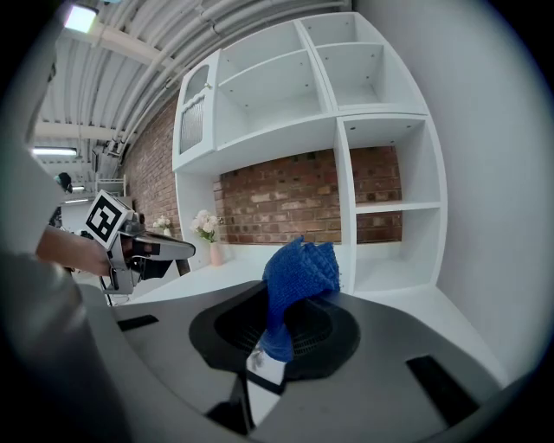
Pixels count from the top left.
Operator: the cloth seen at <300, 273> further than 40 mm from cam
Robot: Yes.
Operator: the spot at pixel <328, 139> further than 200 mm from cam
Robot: Yes.
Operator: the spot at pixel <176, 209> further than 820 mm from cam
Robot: Yes.
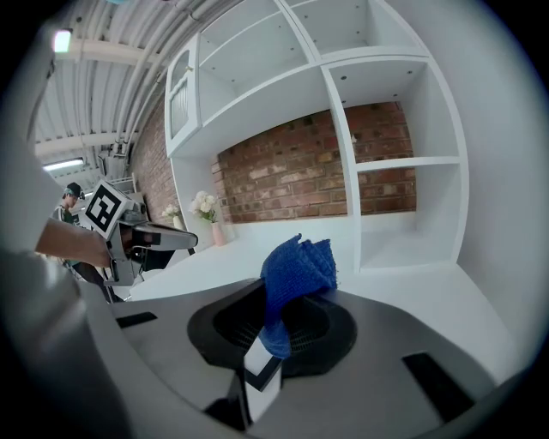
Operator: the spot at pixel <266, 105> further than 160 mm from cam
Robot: Yes.
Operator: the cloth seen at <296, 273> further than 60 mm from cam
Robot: Yes.
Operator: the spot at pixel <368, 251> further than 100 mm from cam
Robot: Yes.
